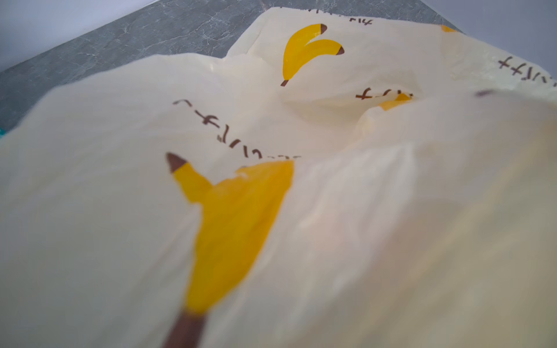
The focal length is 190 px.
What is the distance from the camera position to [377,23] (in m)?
0.15

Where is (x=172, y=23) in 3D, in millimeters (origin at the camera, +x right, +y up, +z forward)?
(-163, 205, 290)

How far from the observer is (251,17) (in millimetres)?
299

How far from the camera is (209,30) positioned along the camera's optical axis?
288 millimetres

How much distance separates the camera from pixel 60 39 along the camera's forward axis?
0.28m

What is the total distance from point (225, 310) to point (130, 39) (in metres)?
0.37

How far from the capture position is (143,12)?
0.29 metres

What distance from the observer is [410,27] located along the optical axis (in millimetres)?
147

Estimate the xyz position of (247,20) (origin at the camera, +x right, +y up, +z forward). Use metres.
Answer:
(-0.052, 0.214, 0.297)

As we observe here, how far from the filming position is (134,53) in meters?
0.27

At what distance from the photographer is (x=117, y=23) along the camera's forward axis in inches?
11.25

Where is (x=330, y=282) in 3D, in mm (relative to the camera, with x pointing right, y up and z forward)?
(13, -28, 53)

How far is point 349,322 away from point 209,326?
0.112 ft

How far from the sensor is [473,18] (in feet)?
1.04
